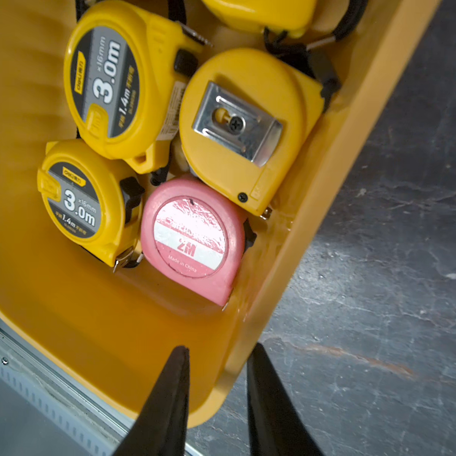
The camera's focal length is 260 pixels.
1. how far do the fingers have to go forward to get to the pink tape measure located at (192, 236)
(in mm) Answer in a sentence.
To be level with the pink tape measure located at (192, 236), the gripper must still advance 53 millimetres.
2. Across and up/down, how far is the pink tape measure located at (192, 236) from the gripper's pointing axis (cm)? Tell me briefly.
Move 1.4 centimetres to the left and 2.2 centimetres up.
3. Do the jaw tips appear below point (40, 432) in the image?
No.
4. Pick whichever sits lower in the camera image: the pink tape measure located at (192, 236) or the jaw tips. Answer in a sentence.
In the camera image, the jaw tips appear lower than the pink tape measure located at (192, 236).
